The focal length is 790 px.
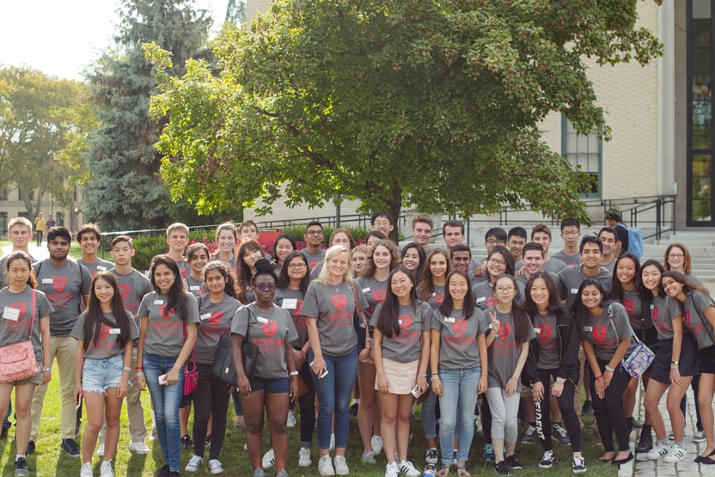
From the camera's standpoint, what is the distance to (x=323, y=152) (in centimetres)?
1069

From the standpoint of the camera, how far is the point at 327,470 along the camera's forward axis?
6359 mm

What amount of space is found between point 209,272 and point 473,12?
4.99 m

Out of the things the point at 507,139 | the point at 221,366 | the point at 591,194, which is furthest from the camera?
the point at 591,194

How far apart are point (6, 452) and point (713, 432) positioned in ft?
19.9

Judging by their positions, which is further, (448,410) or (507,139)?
(507,139)

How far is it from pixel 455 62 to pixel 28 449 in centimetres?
645

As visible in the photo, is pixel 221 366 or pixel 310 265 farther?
pixel 310 265

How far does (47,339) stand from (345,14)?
5.47 metres

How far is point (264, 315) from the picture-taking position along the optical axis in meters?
6.19

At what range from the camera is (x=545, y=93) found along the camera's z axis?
988cm

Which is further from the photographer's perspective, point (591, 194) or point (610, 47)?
point (591, 194)

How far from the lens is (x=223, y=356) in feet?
20.4

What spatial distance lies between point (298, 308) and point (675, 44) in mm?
20924

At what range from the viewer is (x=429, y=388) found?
6.57 meters

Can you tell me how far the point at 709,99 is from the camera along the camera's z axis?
2376 centimetres

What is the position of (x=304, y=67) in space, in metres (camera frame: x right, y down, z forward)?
(-0.67, -2.17, 9.97)

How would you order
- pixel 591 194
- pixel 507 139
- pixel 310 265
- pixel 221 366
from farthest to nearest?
pixel 591 194 > pixel 507 139 > pixel 310 265 > pixel 221 366

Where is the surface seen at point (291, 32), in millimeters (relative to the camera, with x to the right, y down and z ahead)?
(-863, -2706, 10326)

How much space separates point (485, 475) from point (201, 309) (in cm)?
269

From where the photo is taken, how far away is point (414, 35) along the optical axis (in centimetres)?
956

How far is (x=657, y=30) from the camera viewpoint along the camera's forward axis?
21964mm

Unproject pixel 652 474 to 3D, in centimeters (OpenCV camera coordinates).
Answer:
(237, 190, 630)
